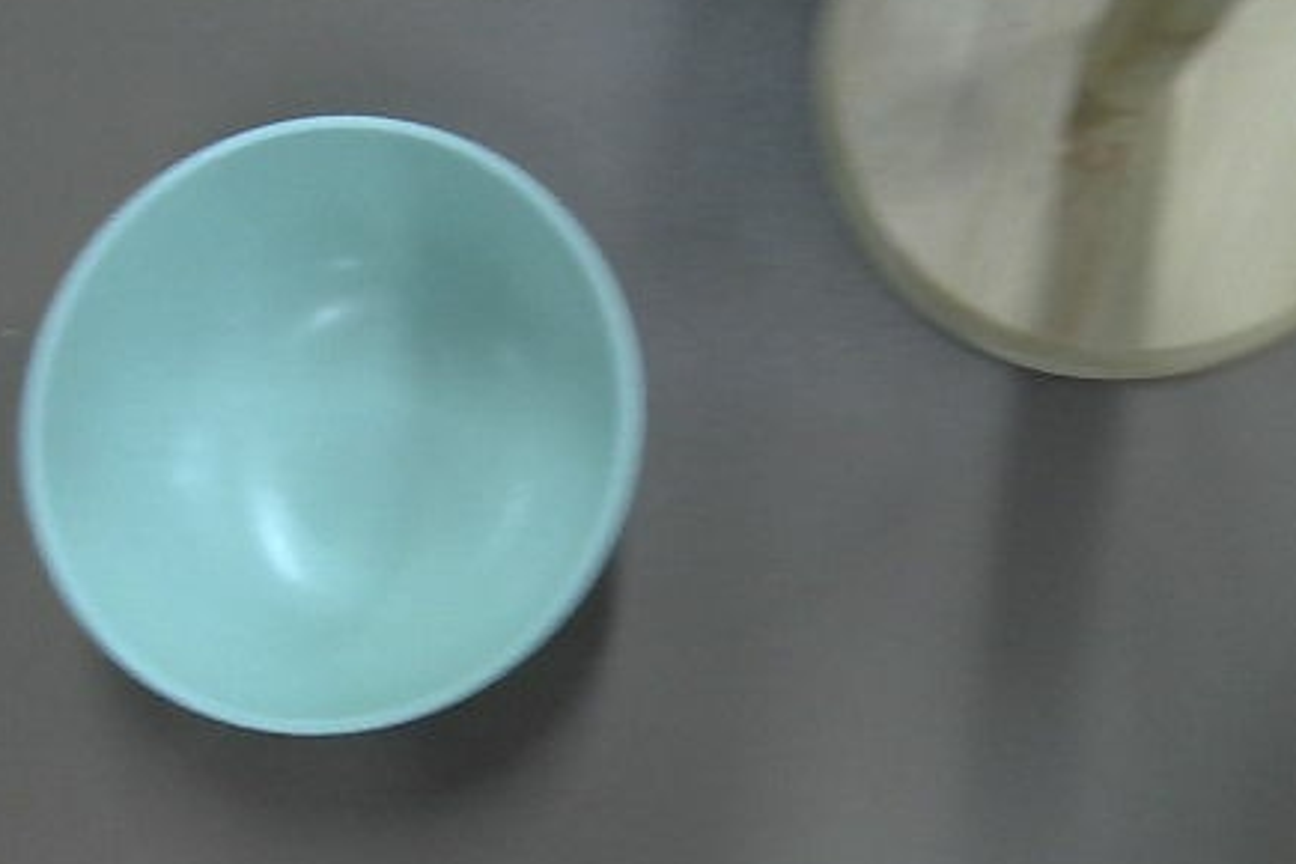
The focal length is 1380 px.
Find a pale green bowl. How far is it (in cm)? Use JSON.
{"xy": [335, 409], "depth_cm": 34.9}
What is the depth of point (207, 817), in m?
0.35
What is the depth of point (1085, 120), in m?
0.33
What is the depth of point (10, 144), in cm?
37.3
